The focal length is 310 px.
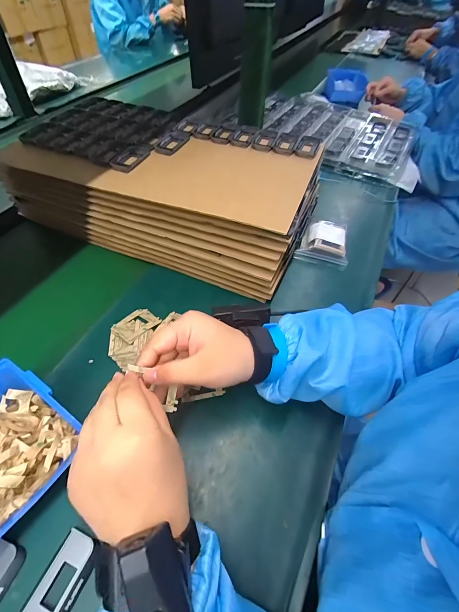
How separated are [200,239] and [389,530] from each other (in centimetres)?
38.7

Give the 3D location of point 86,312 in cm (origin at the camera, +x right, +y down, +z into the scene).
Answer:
(-21.4, 1.0, 45.9)

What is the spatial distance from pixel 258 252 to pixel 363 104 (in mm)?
886

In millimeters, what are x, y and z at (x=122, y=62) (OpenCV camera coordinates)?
(-546, -1239, 1560)

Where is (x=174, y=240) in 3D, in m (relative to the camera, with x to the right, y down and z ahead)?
(-0.085, -0.102, 0.473)

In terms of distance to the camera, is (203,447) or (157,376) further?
(203,447)

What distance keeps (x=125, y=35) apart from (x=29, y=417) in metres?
1.908

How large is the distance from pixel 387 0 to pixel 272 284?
258.1cm

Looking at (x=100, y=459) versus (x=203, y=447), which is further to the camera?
(x=203, y=447)

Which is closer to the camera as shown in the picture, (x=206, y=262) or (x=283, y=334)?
(x=283, y=334)

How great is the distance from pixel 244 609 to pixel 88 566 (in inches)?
5.76

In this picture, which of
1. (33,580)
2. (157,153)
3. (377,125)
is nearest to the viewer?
(33,580)

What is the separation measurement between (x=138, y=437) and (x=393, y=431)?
0.767 feet

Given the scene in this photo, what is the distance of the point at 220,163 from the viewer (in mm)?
559

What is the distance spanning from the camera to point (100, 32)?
157.7cm

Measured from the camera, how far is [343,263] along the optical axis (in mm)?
532

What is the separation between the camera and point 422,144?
82.6 centimetres

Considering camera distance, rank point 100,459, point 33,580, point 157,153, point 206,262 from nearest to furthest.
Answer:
1. point 100,459
2. point 33,580
3. point 206,262
4. point 157,153

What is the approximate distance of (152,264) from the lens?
0.532 m

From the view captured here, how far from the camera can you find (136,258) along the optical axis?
539 mm

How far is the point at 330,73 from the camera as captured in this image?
107.4 centimetres

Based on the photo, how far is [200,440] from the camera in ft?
1.155

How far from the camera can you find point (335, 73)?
1.048m
